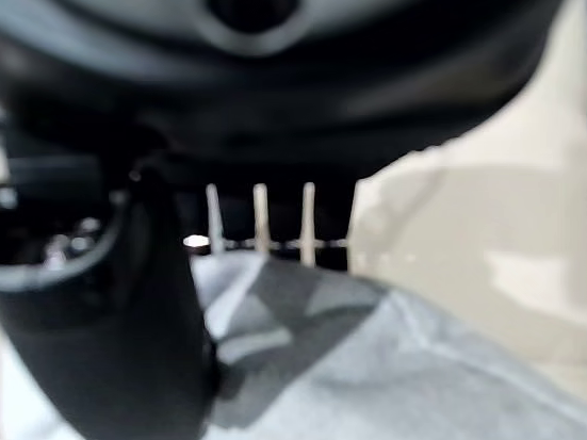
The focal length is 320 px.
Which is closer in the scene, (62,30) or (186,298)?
(62,30)

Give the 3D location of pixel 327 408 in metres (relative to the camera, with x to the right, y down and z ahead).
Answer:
(0.011, 0.063, 0.103)

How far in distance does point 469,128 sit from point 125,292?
75 mm

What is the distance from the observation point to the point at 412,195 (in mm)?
248

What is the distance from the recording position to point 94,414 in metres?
0.068

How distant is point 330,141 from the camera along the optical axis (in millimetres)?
65

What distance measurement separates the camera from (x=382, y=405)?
4.17 inches

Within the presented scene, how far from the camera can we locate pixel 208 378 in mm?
88

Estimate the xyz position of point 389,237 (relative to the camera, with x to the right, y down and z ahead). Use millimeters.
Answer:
(74, 14, 253)

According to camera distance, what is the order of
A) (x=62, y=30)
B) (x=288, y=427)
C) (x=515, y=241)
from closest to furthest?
1. (x=62, y=30)
2. (x=288, y=427)
3. (x=515, y=241)

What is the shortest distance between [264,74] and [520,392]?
0.137 m

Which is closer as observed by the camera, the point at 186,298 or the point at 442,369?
the point at 186,298

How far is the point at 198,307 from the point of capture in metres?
0.077

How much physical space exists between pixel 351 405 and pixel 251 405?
3.3 cm

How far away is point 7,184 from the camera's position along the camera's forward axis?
0.187 feet

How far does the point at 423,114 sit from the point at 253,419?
99 mm

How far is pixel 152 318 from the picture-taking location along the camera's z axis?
0.209 ft

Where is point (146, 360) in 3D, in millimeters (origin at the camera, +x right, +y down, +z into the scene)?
(-32, 31, 66)

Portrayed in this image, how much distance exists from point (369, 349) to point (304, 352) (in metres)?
0.025

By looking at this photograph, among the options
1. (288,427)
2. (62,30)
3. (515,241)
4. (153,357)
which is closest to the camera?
(62,30)

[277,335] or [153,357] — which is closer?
[153,357]

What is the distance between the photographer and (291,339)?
0.114 m
